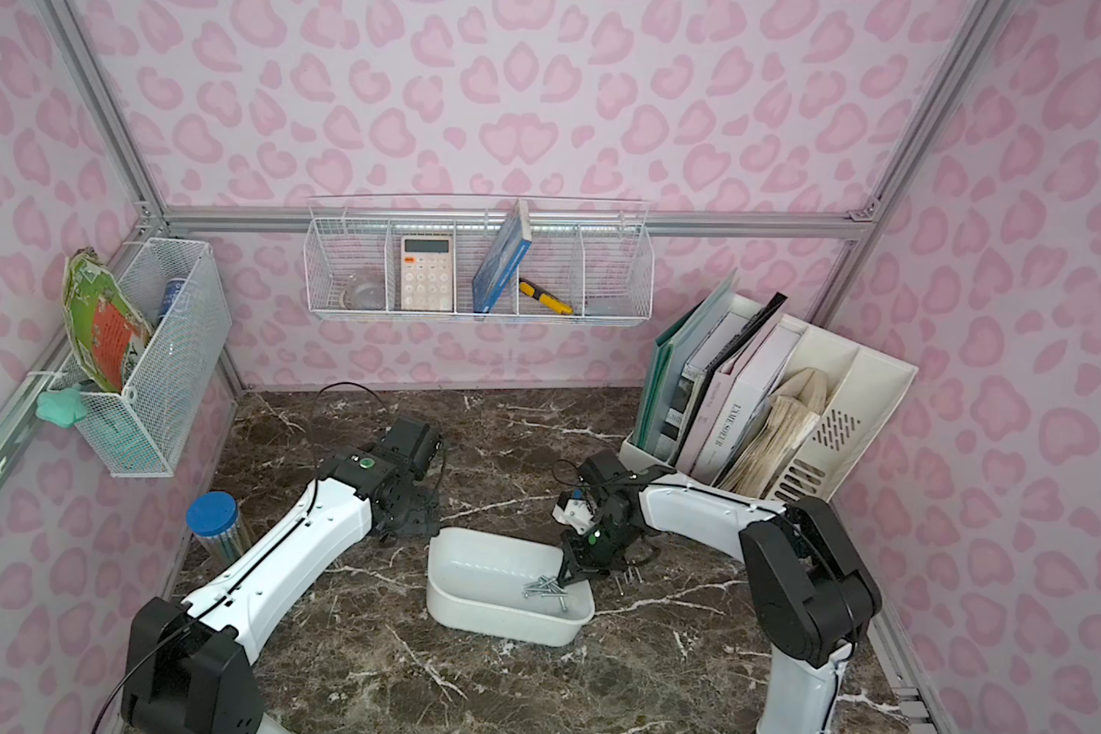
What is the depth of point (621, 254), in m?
1.04
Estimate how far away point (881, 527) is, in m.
1.00
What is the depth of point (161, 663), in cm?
46.5
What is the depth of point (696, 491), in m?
0.65
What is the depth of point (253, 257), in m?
1.04
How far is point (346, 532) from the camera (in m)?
0.55
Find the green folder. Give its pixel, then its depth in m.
(666, 349), 0.848 m
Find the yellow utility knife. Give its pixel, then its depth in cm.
(525, 286), 100.4 cm
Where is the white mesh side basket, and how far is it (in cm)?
(139, 430), 74.7 cm
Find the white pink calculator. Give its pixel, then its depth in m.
(427, 260), 0.964 m
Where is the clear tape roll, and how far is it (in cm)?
(358, 292), 95.4 cm
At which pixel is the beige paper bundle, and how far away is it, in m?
(803, 398), 0.993 m
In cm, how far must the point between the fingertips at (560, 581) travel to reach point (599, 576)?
8.5
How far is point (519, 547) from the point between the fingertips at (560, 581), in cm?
8.9
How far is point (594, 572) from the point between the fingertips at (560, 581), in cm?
9.1
